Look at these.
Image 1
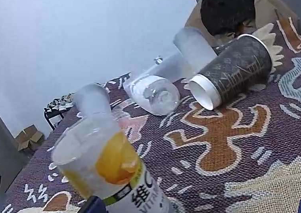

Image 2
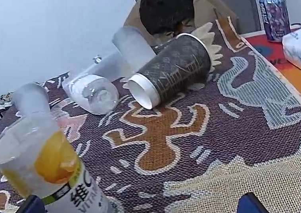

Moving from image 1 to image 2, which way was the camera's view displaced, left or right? right
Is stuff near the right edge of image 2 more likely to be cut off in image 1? yes
